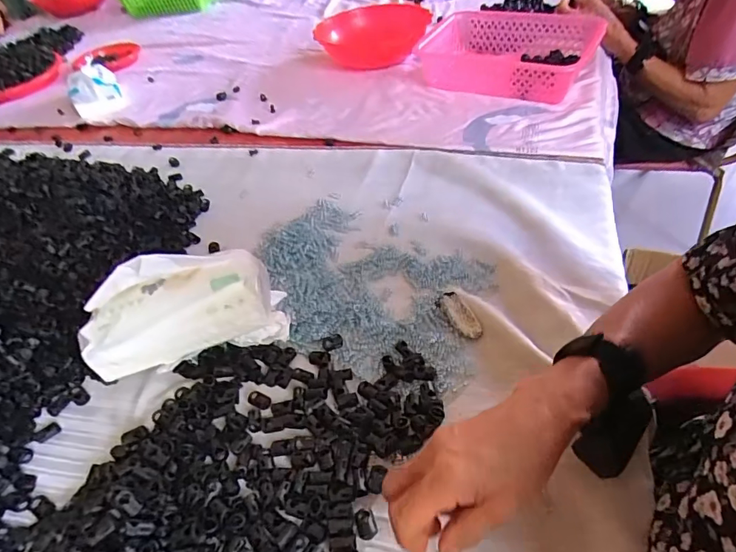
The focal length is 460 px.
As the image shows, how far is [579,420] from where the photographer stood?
28.2 cm

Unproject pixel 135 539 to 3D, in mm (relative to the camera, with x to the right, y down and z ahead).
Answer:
(-161, 185, 338)

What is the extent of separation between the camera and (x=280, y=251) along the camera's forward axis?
574mm

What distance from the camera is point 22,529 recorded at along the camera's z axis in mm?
393

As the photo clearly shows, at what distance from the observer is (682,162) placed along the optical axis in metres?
0.942

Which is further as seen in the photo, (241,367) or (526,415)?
(241,367)

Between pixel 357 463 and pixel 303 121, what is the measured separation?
0.631 metres

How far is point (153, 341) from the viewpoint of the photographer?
448 mm

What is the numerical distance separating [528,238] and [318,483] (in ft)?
1.142

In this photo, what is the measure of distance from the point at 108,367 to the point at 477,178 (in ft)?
1.595

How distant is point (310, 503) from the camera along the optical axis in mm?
360

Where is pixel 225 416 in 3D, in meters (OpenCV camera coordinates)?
(-0.128, 0.128, 0.433)

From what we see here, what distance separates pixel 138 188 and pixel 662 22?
103.0cm

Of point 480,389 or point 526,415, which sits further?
point 480,389

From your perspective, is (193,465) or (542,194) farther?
(542,194)

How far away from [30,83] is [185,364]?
3.129 ft

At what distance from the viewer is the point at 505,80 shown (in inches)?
30.81

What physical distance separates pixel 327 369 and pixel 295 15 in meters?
1.081

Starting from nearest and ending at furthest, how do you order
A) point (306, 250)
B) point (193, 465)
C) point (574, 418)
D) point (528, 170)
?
point (574, 418) → point (193, 465) → point (306, 250) → point (528, 170)

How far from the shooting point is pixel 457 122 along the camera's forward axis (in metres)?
0.752

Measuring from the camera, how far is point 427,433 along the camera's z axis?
382 mm

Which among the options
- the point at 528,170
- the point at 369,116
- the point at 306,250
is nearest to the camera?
the point at 306,250

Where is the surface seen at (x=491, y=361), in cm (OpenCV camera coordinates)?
(11.7, 8.1, 42.6)
